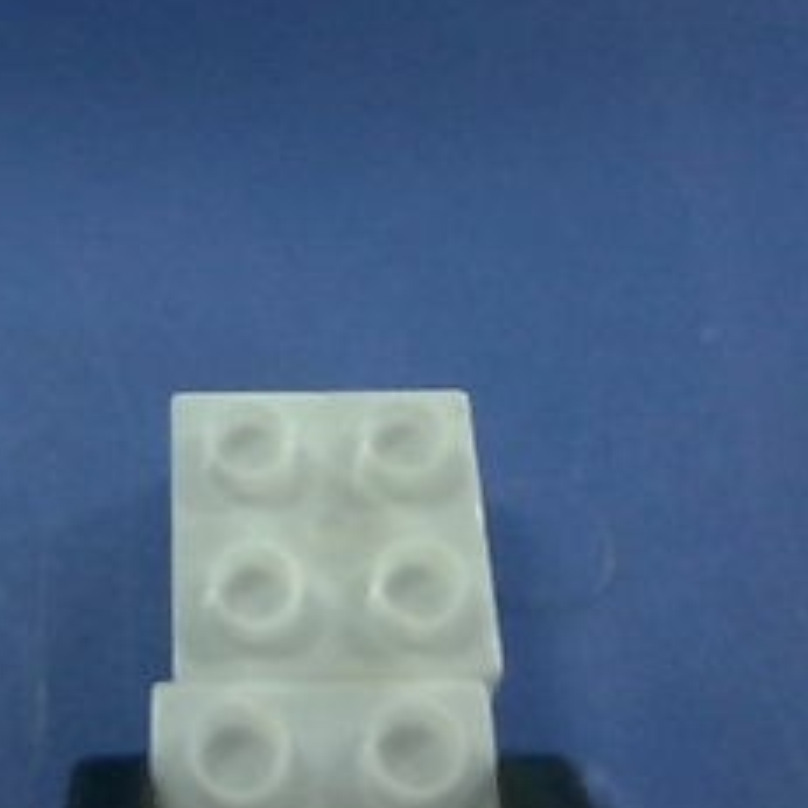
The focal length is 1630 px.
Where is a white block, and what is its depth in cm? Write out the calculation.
Position in the image: (330, 554)
Edges: (173, 538), (484, 538)
Span in the image = 484 - 173 = 311 px
True span ≈ 3.2 cm
Depth = focal length * true span / span in the image = 1630 * 3.2 / 311 = 16.8 cm
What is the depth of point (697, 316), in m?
0.206
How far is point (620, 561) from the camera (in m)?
0.186
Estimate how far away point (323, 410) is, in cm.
17.5
